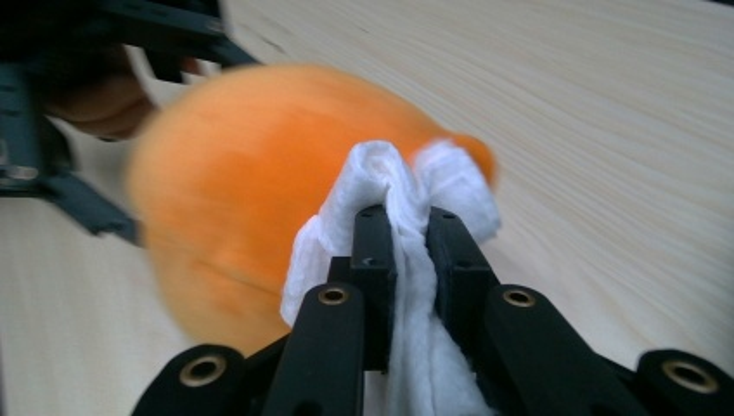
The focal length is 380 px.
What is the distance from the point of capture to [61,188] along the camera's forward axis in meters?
0.13

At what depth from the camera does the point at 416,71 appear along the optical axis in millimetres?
324

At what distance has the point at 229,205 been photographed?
0.11m

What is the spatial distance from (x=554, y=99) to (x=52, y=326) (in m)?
0.35

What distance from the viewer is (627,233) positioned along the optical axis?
20.6 cm

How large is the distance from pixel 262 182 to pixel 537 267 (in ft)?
0.51

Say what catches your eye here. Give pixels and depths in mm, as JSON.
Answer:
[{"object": "toy", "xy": [250, 174], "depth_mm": 106}, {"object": "wipe", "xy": [390, 186], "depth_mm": 101}]

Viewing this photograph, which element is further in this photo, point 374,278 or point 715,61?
point 715,61

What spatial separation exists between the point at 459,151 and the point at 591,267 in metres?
0.12

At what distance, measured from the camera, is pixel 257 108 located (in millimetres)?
114

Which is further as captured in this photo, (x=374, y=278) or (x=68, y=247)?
(x=68, y=247)

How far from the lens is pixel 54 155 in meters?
0.14

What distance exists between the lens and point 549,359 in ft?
0.18

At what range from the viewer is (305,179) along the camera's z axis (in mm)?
107

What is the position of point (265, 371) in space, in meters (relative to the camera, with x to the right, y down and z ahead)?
(-0.017, 0.027, 0.063)

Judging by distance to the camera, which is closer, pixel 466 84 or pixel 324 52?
pixel 466 84

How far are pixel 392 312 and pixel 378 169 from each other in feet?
0.14

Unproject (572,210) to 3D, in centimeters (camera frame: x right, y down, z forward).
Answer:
(12.0, 0.2, 21.8)
